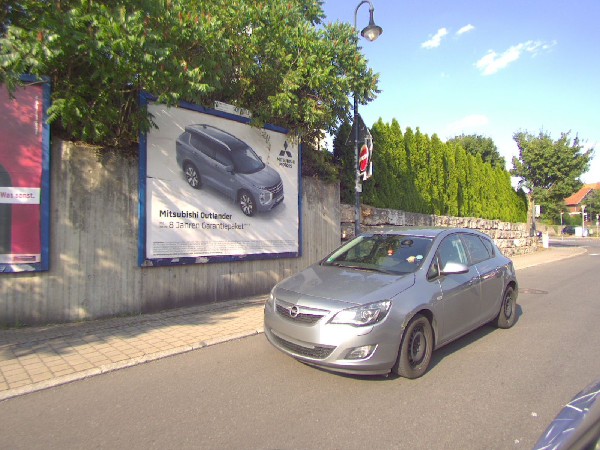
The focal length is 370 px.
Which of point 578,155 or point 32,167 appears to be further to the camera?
point 578,155

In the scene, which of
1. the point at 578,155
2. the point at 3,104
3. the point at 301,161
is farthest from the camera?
the point at 578,155

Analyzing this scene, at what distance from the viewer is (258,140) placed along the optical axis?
765 cm

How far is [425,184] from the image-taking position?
46.7 feet

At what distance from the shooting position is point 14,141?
5.12 metres

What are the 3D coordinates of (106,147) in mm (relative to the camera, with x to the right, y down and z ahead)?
(-3027, -1156, 5638)

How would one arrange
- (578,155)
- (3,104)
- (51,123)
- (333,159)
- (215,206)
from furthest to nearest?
(578,155), (333,159), (215,206), (51,123), (3,104)

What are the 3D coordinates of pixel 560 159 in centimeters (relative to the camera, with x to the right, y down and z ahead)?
(1616, -393, 2411)

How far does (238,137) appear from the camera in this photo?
23.9 feet

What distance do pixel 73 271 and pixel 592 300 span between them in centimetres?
946

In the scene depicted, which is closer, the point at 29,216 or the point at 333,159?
the point at 29,216

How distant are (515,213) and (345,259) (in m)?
21.4

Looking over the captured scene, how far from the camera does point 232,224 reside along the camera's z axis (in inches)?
279

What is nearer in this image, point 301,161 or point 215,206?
point 215,206

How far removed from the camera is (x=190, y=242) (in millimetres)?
6479

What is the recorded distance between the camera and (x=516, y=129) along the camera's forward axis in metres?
26.3

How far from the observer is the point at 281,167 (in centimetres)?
810

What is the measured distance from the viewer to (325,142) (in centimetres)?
1100

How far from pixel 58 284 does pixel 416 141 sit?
12.5 metres

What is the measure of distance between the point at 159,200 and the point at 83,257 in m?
1.42

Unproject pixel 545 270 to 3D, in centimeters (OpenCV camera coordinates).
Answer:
(814, 145, 1290)

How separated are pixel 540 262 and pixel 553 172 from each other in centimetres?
1187

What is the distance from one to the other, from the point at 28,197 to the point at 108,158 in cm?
122
